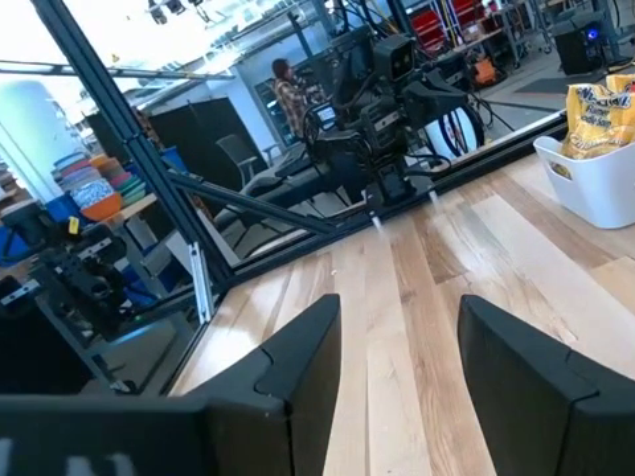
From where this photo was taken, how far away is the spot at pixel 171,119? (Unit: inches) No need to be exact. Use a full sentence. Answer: The photo places the spot at pixel 171,119 at a depth of 116 in.
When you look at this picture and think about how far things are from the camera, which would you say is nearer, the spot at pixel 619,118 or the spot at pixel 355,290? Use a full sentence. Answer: When the spot at pixel 619,118 and the spot at pixel 355,290 are compared by distance to the camera, the closer is the spot at pixel 619,118.
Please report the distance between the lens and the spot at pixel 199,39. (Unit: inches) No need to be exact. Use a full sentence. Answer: The estimated depth of the spot at pixel 199,39 from the camera is 157 in.
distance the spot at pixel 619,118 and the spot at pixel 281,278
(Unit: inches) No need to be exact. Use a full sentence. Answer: The real-world distance between the spot at pixel 619,118 and the spot at pixel 281,278 is approximately 18 in.
